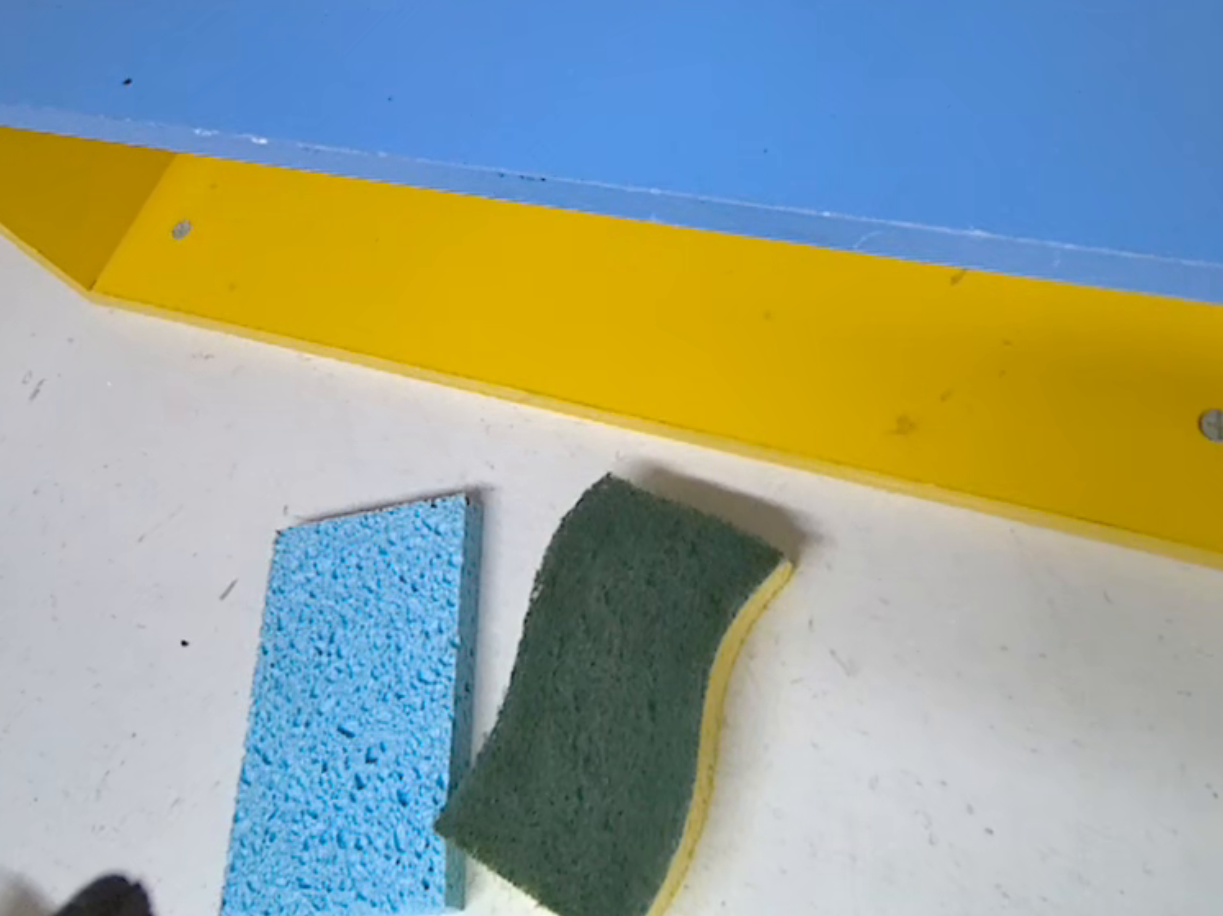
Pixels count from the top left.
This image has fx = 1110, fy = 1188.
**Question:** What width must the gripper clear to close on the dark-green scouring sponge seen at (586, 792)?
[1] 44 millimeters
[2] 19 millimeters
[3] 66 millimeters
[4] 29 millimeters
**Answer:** [3] 66 millimeters

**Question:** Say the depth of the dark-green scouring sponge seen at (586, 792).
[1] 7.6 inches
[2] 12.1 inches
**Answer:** [2] 12.1 inches

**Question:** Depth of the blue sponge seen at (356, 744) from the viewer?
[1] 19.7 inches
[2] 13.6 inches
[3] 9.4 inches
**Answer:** [2] 13.6 inches

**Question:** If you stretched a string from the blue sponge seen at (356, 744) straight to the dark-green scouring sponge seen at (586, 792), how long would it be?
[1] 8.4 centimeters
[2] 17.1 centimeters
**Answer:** [1] 8.4 centimeters

